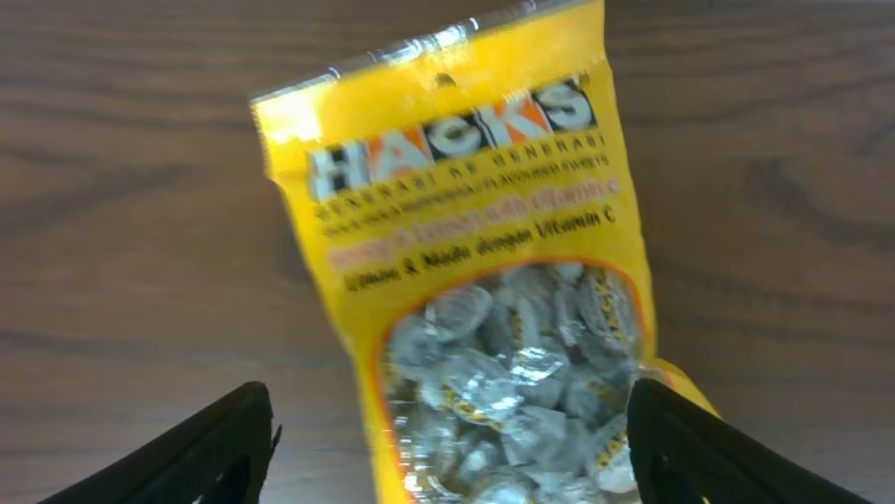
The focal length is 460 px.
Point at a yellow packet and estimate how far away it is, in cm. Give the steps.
Position in the image: (445, 147)
Edge pixels: (329, 312), (639, 230)
Span in the image = √((639 − 329)² + (312 − 230)²) = 321 px
True span ≈ 9.5 cm
Distance = focal length × true span ÷ span in the image = 460 × 9.5 ÷ 321 = 13.6 cm
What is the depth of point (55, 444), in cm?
14.0
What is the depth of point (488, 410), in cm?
12.6
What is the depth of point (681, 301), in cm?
16.1
